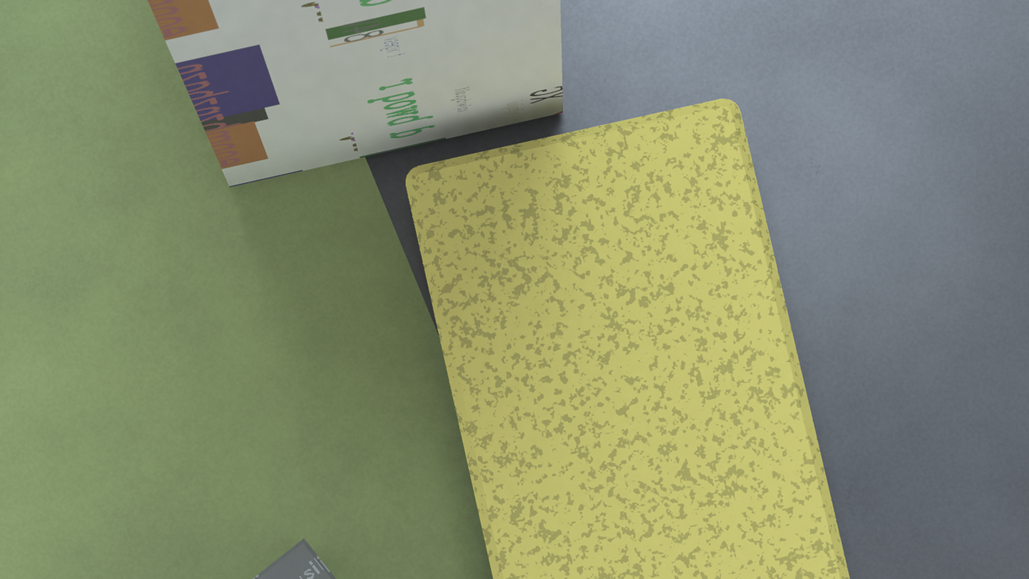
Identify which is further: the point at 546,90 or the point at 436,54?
the point at 546,90

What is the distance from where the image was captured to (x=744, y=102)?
97.6 cm

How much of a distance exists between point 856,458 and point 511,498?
0.08 metres

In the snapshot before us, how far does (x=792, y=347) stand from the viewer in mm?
943

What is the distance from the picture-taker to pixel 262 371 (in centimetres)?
96.8

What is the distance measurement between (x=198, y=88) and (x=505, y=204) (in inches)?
3.86

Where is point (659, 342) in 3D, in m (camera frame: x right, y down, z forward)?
(0.029, 0.011, 0.942)

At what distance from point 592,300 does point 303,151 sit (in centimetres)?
6.7

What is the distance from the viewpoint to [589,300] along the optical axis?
94.4 cm

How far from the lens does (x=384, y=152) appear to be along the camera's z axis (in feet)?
3.19

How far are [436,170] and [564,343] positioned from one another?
0.144ft

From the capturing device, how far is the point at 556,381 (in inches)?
37.07

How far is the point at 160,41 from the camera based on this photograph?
97.9 cm

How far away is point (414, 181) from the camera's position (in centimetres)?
94.8

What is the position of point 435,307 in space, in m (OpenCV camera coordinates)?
(-0.016, 0.004, 0.946)

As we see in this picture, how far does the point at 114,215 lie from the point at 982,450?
18.6 centimetres

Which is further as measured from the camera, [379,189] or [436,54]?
[379,189]

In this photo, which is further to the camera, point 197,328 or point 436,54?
point 197,328

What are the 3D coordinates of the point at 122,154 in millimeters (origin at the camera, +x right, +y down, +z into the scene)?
(-82, -28, 975)

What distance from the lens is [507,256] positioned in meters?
0.95
